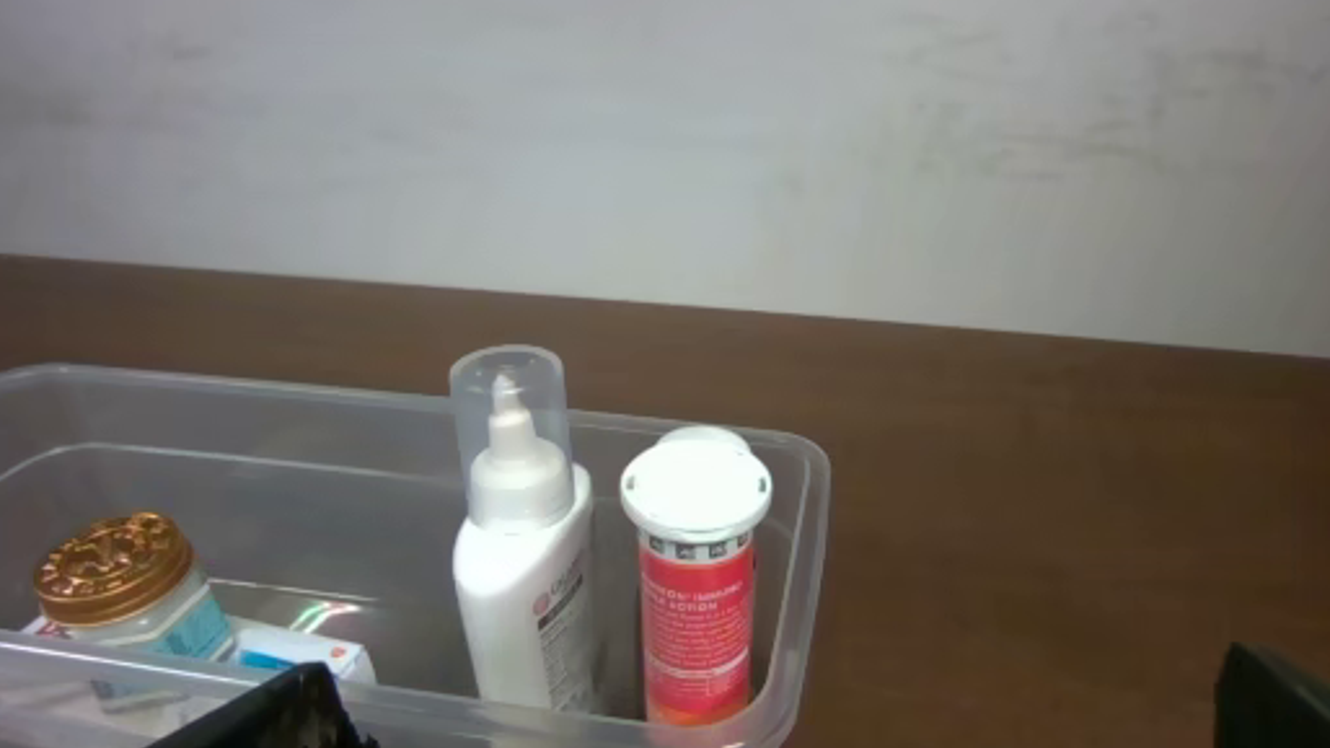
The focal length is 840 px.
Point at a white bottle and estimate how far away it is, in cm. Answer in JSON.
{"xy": [526, 531], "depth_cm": 23.7}
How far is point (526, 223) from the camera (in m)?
0.639
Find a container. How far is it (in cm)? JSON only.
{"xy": [301, 477], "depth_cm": 33.0}
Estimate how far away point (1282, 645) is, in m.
0.340
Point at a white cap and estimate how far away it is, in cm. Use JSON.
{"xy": [697, 480], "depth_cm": 19.3}
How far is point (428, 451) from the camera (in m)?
0.315
